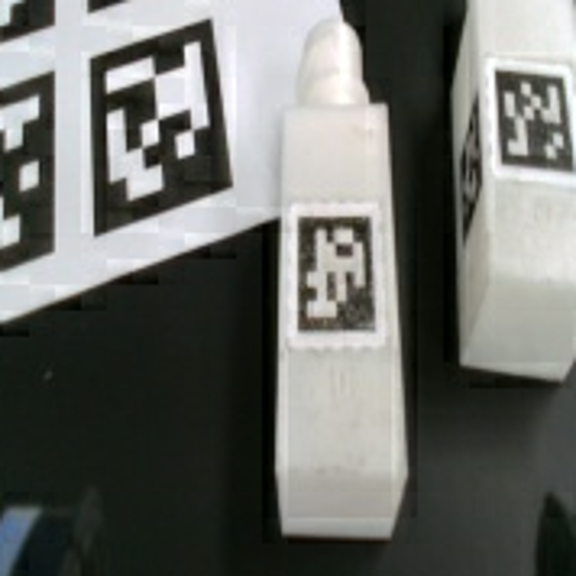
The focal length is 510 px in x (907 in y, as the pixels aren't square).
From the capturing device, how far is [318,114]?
0.147m

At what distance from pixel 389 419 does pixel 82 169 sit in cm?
12.2

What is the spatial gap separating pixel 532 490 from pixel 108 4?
18.1 cm

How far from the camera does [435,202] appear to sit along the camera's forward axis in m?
0.174

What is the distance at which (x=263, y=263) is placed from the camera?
0.556ft

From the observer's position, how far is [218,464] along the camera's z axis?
15.1cm

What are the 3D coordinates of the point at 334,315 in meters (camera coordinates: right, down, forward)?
(0.012, 0.004, 0.129)

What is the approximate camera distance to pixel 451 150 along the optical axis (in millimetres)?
180

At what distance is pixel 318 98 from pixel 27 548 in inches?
4.22

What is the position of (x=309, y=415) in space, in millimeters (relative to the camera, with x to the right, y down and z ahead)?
(5, 17, 122)

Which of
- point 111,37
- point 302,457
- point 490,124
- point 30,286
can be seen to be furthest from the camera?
point 111,37

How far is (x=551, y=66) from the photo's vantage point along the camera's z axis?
0.150m

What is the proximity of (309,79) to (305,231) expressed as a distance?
37mm

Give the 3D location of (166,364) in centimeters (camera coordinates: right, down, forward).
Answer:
(-3.8, 1.3, 16.1)

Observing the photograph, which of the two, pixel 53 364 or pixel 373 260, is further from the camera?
pixel 53 364

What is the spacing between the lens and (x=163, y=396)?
0.518ft

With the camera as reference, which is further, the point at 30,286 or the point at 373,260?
the point at 30,286

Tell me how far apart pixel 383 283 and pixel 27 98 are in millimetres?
142

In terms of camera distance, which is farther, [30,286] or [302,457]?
[30,286]

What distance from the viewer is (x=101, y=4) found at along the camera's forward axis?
205 mm

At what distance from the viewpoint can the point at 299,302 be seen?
13.1cm

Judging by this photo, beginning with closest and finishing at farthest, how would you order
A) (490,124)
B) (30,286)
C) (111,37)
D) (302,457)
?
(302,457) → (490,124) → (30,286) → (111,37)

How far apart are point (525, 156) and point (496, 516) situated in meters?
0.057
